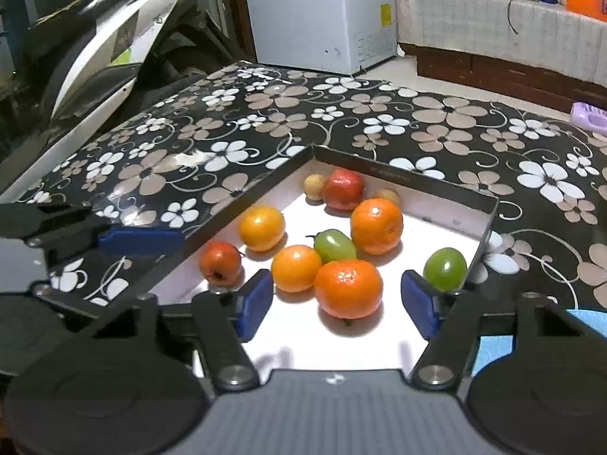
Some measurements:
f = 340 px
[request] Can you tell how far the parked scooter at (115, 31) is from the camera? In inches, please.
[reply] 31.7 in.
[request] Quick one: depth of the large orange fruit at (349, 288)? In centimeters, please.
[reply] 18.6 cm.
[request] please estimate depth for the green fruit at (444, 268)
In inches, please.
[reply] 7.9 in.
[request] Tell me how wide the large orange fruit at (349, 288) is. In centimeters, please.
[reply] 4.0 cm.
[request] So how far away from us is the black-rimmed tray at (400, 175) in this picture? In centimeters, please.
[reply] 26.4 cm.
